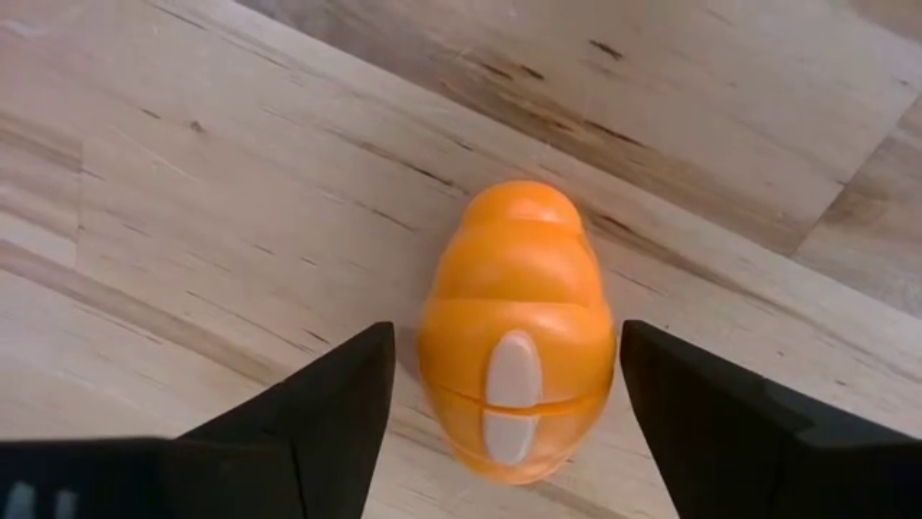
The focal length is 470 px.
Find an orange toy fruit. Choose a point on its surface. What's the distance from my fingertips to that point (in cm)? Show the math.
Where the fingertips would meet: at (515, 340), depth ≈ 10.9 cm
Orange toy fruit: at (516, 336), depth ≈ 8.7 cm
Ahead = object depth − fingertip depth = 8.7 − 10.9 = -2.2 cm
Right of the fingertips ≈ -0.2 cm
Down from the fingertips ≈ -0.4 cm
Distance = √(ahead² + right² + down²) = √((-2.2)² + (-0.2)² + (-0.4)²) = 2.2 cm
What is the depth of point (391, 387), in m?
0.10
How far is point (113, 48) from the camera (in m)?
0.11
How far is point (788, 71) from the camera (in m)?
0.09
